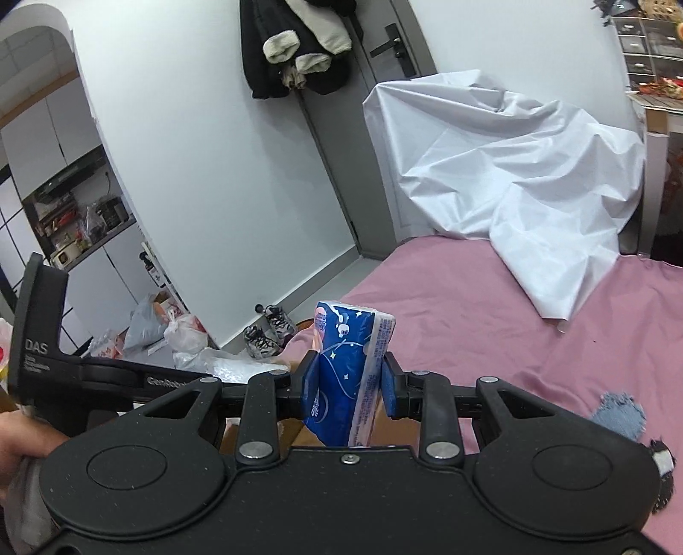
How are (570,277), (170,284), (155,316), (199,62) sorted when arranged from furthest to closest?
1. (155,316)
2. (170,284)
3. (199,62)
4. (570,277)

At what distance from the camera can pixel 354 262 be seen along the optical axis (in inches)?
69.81

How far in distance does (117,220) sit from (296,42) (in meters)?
2.09

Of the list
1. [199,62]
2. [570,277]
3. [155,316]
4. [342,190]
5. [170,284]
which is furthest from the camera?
[155,316]

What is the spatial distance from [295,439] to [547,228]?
0.54m

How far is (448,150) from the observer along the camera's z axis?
0.66 m

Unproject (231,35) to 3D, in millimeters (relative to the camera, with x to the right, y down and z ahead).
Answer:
(-549, -1138, 1073)

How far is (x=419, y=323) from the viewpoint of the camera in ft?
1.48

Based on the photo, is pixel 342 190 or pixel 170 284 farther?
pixel 342 190

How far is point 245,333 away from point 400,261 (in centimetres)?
92.0

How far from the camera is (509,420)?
0.06 m

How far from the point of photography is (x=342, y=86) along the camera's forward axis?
114.1cm

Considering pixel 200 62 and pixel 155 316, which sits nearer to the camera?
pixel 200 62

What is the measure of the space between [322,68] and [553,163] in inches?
35.50

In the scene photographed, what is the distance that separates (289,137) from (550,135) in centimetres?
118.8

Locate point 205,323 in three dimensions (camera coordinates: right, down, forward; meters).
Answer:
(-0.655, 0.191, 1.339)

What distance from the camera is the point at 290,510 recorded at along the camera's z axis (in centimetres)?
4.1

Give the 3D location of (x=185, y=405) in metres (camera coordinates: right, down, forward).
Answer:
(-0.047, 0.035, 0.077)

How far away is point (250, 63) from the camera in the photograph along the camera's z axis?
42.05 inches

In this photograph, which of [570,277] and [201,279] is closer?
[570,277]

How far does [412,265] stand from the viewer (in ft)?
1.92

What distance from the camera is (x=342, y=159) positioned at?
1.48 metres

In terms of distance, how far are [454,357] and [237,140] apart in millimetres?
1314
